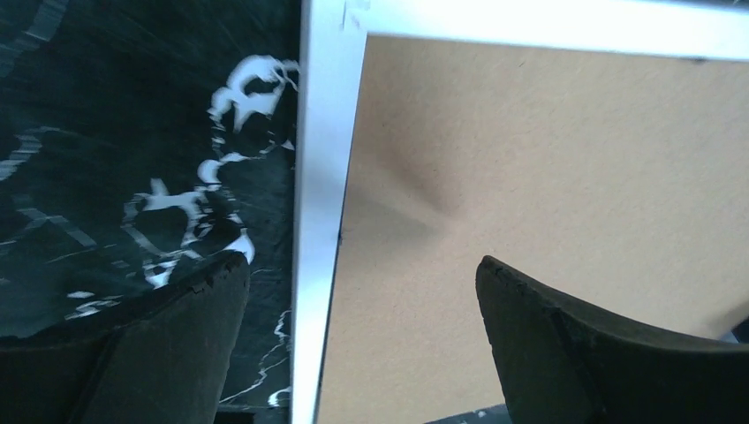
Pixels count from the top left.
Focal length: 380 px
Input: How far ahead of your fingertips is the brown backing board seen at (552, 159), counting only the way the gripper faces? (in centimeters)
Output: 4.6 centimeters from the fingertips.
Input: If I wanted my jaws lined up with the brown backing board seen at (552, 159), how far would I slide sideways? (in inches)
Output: Maybe 3.3 inches right.
